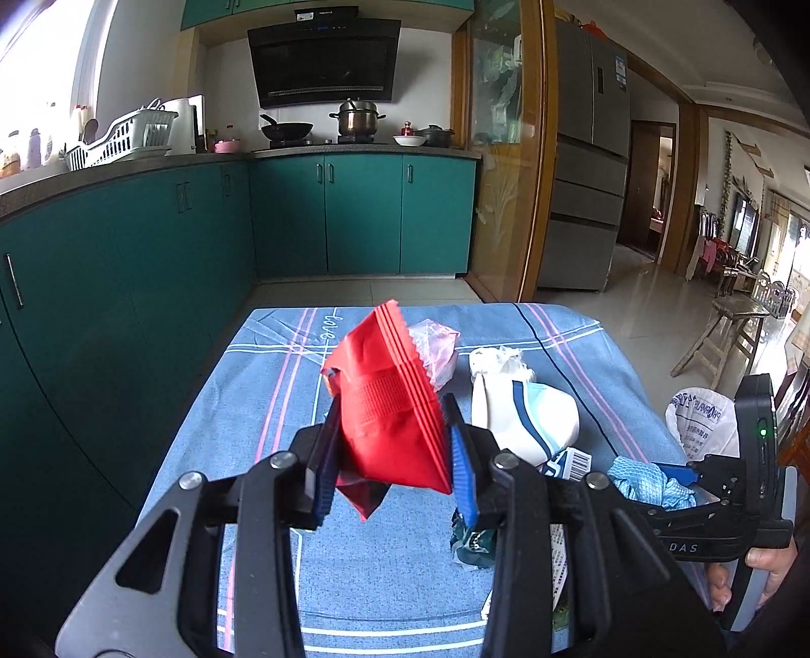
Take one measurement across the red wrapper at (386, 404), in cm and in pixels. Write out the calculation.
Real size ≈ 3.4 cm
Edge pixels: (340, 415), (436, 393)
Apparent size = √((436 − 340)² + (415 − 393)²) = 98 px
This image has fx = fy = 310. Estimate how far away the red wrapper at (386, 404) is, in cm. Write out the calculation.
Depth = focal length × real size ÷ apparent size = 310 × 3.4 ÷ 98 = 10.8 cm
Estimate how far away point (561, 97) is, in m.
1.19
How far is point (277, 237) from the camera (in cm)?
160.6
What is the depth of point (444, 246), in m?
1.77
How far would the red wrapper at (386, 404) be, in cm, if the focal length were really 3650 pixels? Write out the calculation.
Depth = focal length × real size ÷ apparent size = 3650 × 3.4 ÷ 98 = 126.6 cm
